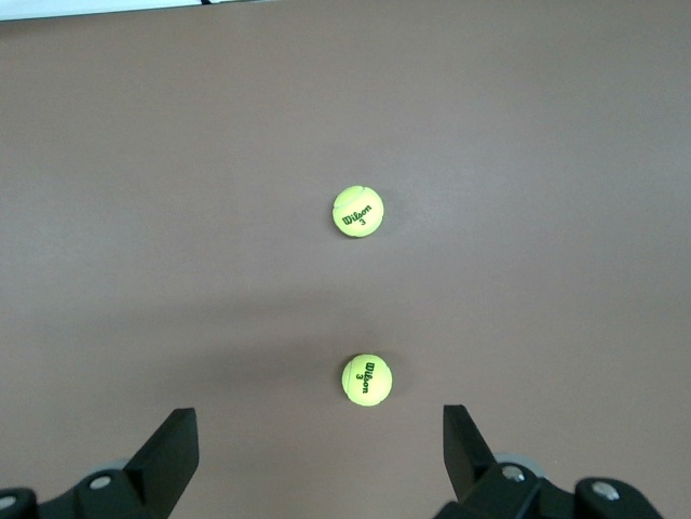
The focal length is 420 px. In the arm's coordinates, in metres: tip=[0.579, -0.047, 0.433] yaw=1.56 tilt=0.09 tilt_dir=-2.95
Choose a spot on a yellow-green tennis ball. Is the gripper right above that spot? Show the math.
Yellow-green tennis ball: pixel (358, 205)
Where the gripper would land: (343, 293)
Offset right in the image ~ 0.023 m
Offset up in the image ~ 0.119 m
Image right, in the arm's axes = (cos(yaw), sin(yaw)) = (cos(1.56), sin(1.56)) = (0.011, 1.000)
Image up, in the arm's axes = (-sin(yaw), cos(yaw)) = (-1.000, 0.011)
Move = offset right * image right + offset up * image up = 0.023 * (0.011, 1.000) + 0.119 * (-1.000, 0.011) = (-0.119, 0.024) m
Goal = tip + move = (0.579, -0.047) + (-0.119, 0.024) = (0.460, -0.023) m
Length of the move = sqrt((-0.119)**2 + 0.024**2) = 0.121 m
Lined up (within 0.02 m)? 0.121 >= 0.02, so no
